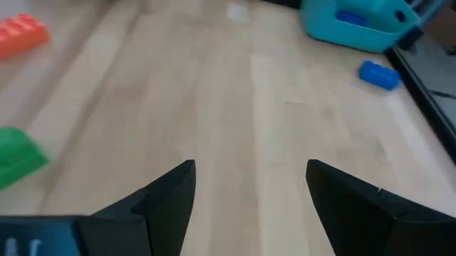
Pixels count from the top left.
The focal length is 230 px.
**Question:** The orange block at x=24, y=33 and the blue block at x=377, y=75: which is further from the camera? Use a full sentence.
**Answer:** In this photo, of the orange block at x=24, y=33 and the blue block at x=377, y=75, the more distant one is the blue block.

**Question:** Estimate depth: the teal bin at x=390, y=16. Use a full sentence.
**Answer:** Looking through the camera, the teal bin at x=390, y=16 is about 472 mm away.

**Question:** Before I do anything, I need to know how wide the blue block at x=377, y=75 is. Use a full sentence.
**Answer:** The blue block at x=377, y=75 is roughly 32 mm across.

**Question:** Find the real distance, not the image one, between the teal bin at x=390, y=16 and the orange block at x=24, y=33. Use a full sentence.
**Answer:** In the real scene, the teal bin at x=390, y=16 and the orange block at x=24, y=33 are separated by 618 mm, point to point.

